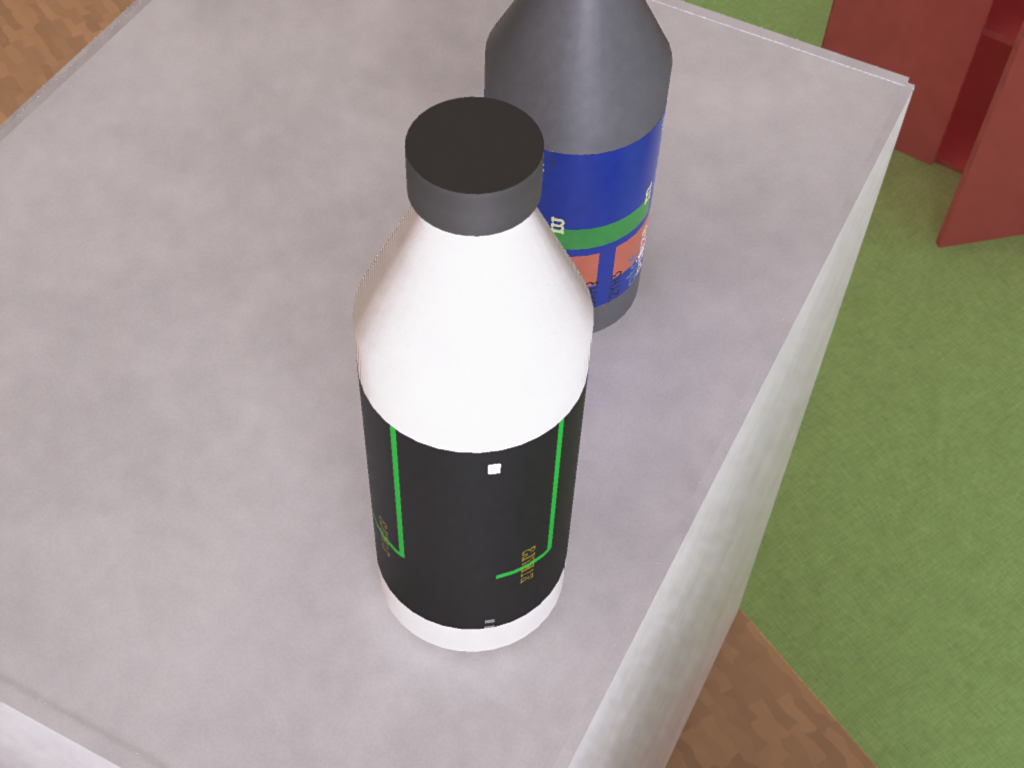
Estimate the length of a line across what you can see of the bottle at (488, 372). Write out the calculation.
True span ~ 5.7 cm
Endpoints: (359, 384), (588, 363)
Span in pixels = sqrt((588 - 359)**2 + (384 - 363)**2) = 230 px
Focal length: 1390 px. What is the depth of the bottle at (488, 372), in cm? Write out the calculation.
Depth = focal length * true span / span in pixels = 1390 * 5.7 / 230 = 34.4 cm
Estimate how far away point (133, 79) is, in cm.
58.0
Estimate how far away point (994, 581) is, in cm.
201.9
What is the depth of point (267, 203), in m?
0.540
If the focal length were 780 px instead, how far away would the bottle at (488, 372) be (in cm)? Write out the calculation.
Depth = focal length * true span / span in pixels = 780 * 5.7 / 230 = 19.3 cm
